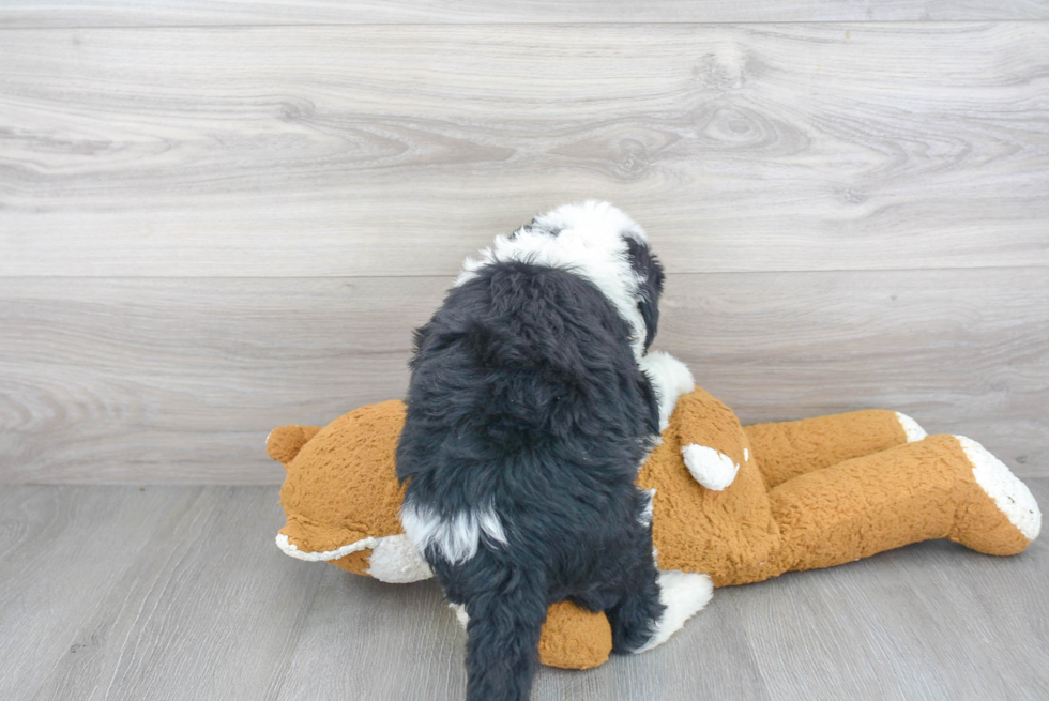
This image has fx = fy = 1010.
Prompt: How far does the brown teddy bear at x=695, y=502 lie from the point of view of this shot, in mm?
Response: 819

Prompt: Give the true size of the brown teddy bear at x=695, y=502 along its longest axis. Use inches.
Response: 24

